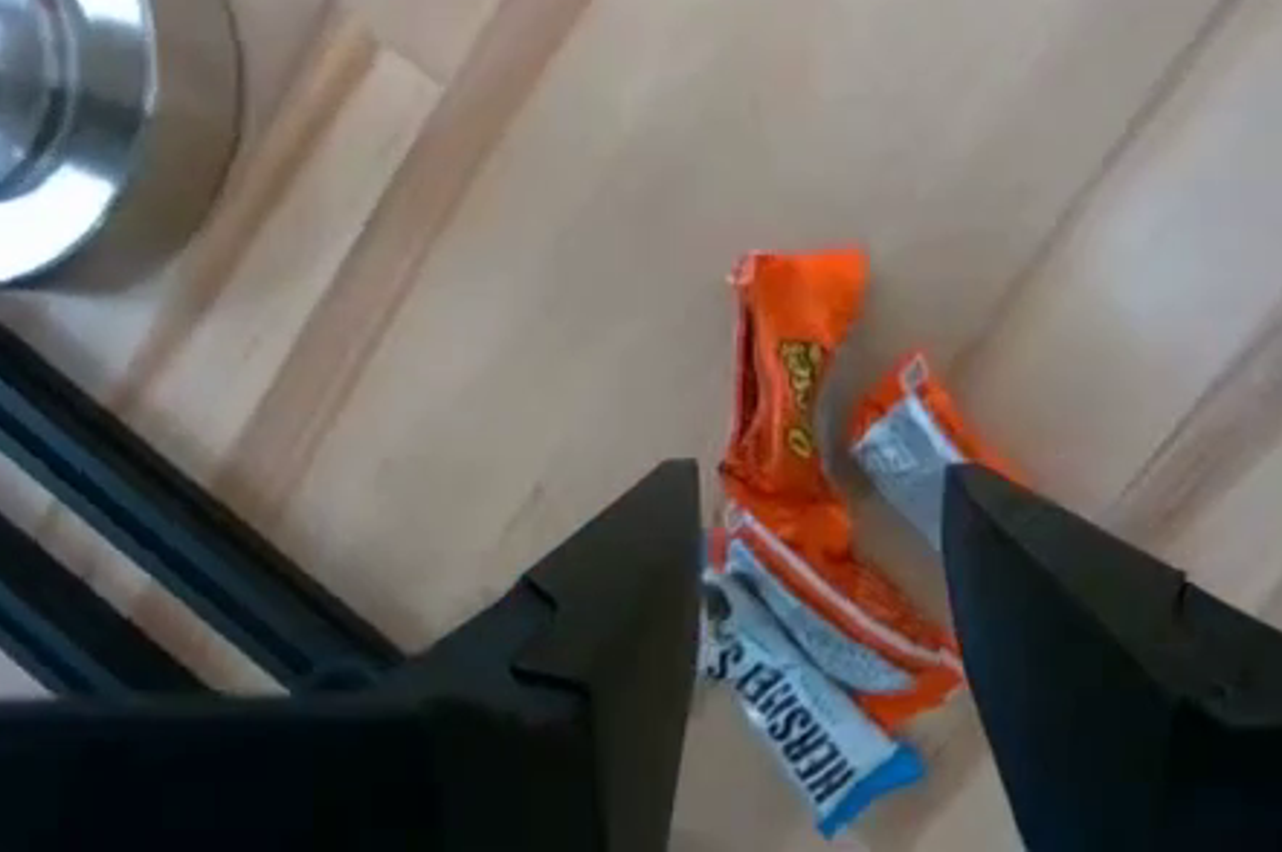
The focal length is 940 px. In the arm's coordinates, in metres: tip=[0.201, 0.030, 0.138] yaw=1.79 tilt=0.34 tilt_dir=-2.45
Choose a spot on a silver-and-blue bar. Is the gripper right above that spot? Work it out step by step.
Silver-and-blue bar: at (801, 676)
Where the gripper would land: (864, 386)
Offset right in the picture: about -0.016 m
Offset up in the picture: about -0.077 m
Picture right, in the arm's axes = (cos(yaw), sin(yaw)) = (cos(1.79), sin(1.79)) = (-0.217, 0.976)
Picture up, in the arm's axes = (-sin(yaw), cos(yaw)) = (-0.976, -0.217)
Move = offset right * picture right + offset up * picture up = -0.016 * (-0.217, 0.976) + (-0.077) * (-0.976, -0.217) = (0.079, 0.001) m
New position = tip + move = (0.201, 0.030) + (0.079, 0.001) = (0.280, 0.031) m
Distance to move = sqrt(0.079^2 + 0.001^2) = 0.079 m
Lined up (within 0.02 m)? 0.079 >= 0.02, so no
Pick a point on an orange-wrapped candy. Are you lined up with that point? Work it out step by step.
Orange-wrapped candy: at (793, 360)
Where the gripper would land: (864, 386)
Offset right in the picture: about -0.018 m
Offset up in the picture: about 0.008 m
Picture right, in the arm's axes = (cos(yaw), sin(yaw)) = (cos(1.79), sin(1.79)) = (-0.217, 0.976)
Picture up, in the arm's axes = (-sin(yaw), cos(yaw)) = (-0.976, -0.217)
Move = offset right * picture right + offset up * picture up = -0.018 * (-0.217, 0.976) + 0.008 * (-0.976, -0.217) = (-0.004, -0.019) m
New position = tip + move = (0.201, 0.030) + (-0.004, -0.019) = (0.197, 0.011) m
Distance to move = sqrt((-0.004)^2 + (-0.019)^2) = 0.019 m
Lined up (within 0.02 m)? 0.019 < 0.02, so yes
